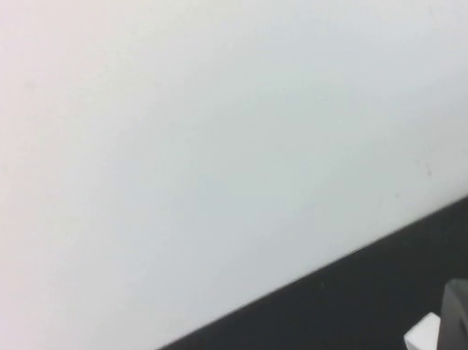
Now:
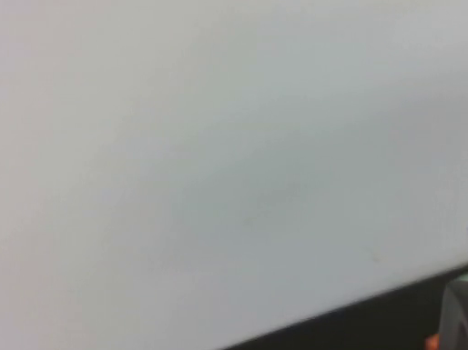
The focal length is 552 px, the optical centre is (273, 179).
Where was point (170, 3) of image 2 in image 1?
out of view
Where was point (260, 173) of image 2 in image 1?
[291, 110]
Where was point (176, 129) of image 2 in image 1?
[190, 76]
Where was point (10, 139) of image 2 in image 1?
[13, 114]
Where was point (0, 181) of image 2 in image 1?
[12, 160]
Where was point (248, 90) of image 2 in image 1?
[263, 18]
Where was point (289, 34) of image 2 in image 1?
out of view
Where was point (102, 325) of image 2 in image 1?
[149, 292]
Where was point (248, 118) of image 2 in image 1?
[268, 51]
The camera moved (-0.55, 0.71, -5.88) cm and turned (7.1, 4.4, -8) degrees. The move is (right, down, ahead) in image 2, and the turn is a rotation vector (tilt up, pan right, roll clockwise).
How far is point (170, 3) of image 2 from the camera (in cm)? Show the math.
Same point in image 1: out of view, so can't triangulate
Depth ≈ 52.8 cm
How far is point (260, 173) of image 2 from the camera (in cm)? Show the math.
Same point in image 1: (291, 110)
Lens distortion: small
With the camera's turn undone = (291, 110) rotated by (-7.1, -4.4, 8) degrees = (253, 179)
Shift in x = 253 - 260 = -7 px, too small to triangulate
Depth ≈ 61.2 cm
